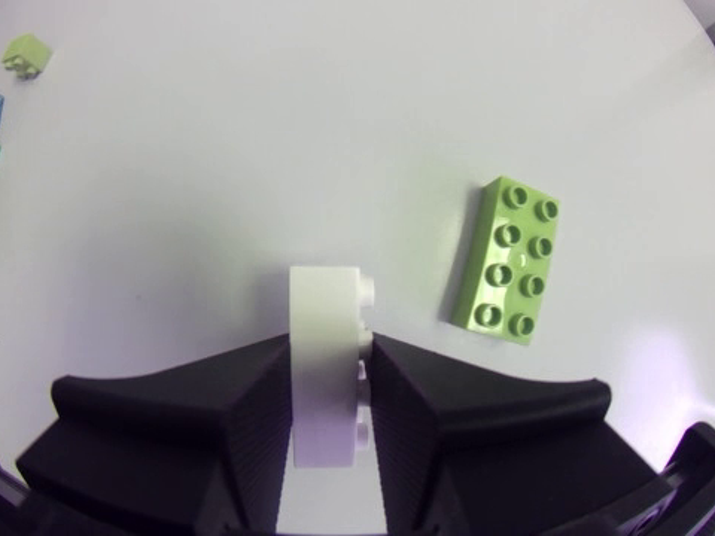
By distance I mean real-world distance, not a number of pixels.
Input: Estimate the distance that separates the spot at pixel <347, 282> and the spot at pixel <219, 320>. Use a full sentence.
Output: The estimated distance from the spot at pixel <219, 320> to the spot at pixel <347, 282> is 7.4 centimetres.
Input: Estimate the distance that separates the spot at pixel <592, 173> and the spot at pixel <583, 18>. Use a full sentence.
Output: The estimated distance from the spot at pixel <583, 18> to the spot at pixel <592, 173> is 13.1 centimetres.
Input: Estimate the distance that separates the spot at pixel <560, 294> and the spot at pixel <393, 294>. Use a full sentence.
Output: The estimated distance from the spot at pixel <393, 294> to the spot at pixel <560, 294> is 8.4 centimetres.
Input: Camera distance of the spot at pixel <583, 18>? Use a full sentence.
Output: Measured from the camera, the spot at pixel <583, 18> is 15.1 centimetres away.
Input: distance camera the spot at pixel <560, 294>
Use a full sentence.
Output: By my estimate, the spot at pixel <560, 294> is 14.3 centimetres from the camera.
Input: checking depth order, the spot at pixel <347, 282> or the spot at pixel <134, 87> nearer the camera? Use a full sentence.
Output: Out of the spot at pixel <347, 282> and the spot at pixel <134, 87>, closest to the camera is the spot at pixel <347, 282>.
